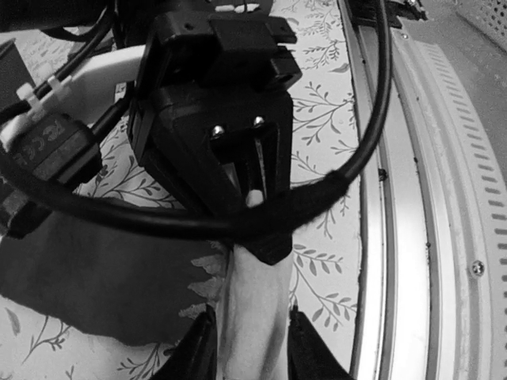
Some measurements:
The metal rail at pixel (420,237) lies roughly 0.112 meters from the fingertips.
